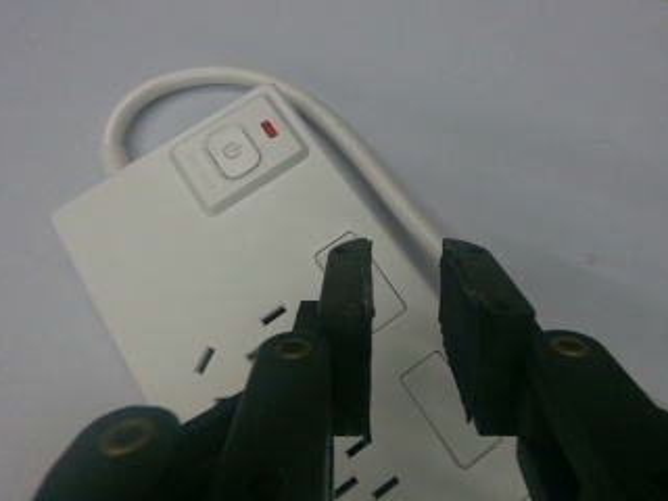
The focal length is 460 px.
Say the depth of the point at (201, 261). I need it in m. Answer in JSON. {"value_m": 0.141}
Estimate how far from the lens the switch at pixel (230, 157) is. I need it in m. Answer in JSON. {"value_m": 0.147}
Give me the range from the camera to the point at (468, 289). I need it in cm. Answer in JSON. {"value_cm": 8.2}
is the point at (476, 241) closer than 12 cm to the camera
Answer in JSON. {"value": false}
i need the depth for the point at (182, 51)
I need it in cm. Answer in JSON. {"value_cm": 19.2}
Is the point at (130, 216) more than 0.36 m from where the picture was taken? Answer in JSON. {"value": false}
